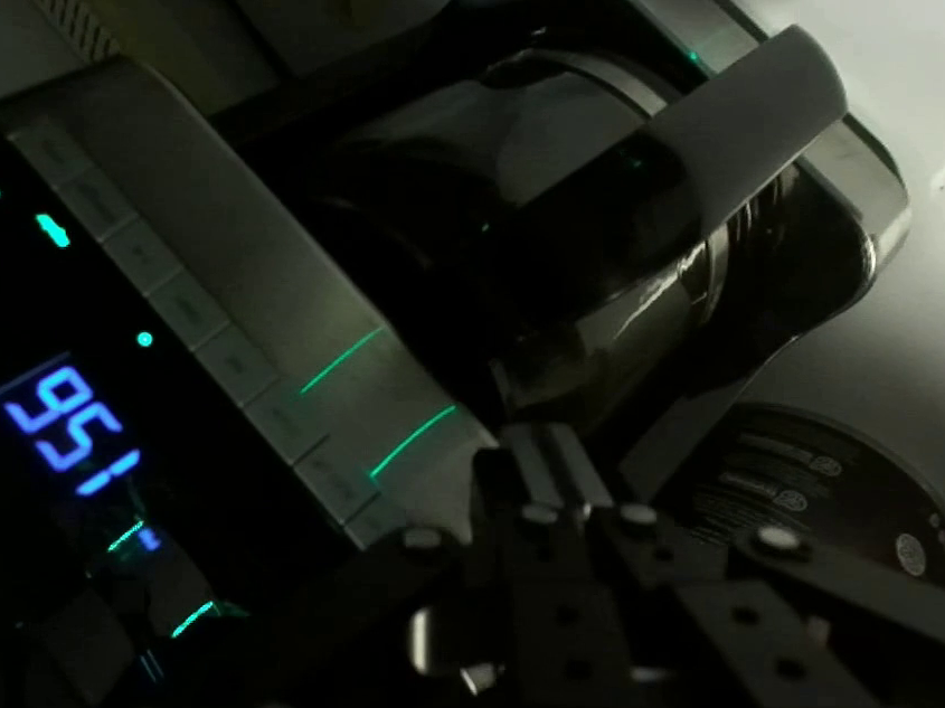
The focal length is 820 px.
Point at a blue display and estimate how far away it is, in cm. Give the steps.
Pixel: (62, 388)
Edges: (30, 376), (111, 477)
Size in pixels = sqrt((111 - 30)**2 + (477 - 376)**2) = 129 px
Actual size ~ 2.6 cm
Depth = focal length * actual size / size in pixels = 820 * 2.6 / 129 = 16.5 cm
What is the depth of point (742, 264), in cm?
32.2
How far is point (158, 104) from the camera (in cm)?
20.1
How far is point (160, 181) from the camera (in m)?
0.190
